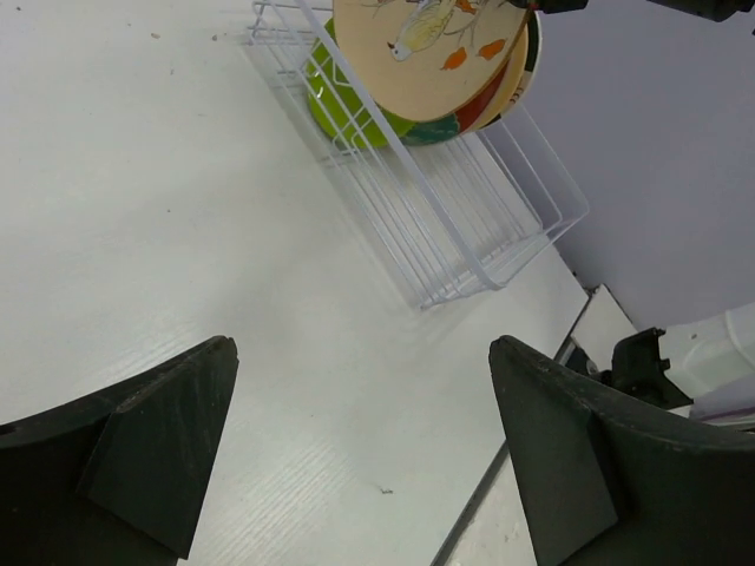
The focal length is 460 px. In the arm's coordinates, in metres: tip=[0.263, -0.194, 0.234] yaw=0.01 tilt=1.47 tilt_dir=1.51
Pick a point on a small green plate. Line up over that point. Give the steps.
Small green plate: at (355, 119)
Where the gripper would land: (182, 461)
Error right in the picture ≈ 0.091 m
Error up in the picture ≈ 0.352 m
Picture right, in the arm's axes = (cos(yaw), sin(yaw)) = (cos(0.01), sin(0.01)) = (1.000, 0.010)
Picture up, in the arm's axes = (-sin(yaw), cos(yaw)) = (-0.010, 1.000)
Move = error right × picture right + error up × picture up = 0.091 × (1.000, 0.010) + 0.352 × (-0.010, 1.000) = (0.087, 0.353) m
New position = tip + move = (0.263, -0.194) + (0.087, 0.353) = (0.350, 0.159) m
Length of the move = √(0.087² + 0.353²) = 0.364 m
Already lined up (within 0.02 m)? 0.364 ≥ 0.02, so no
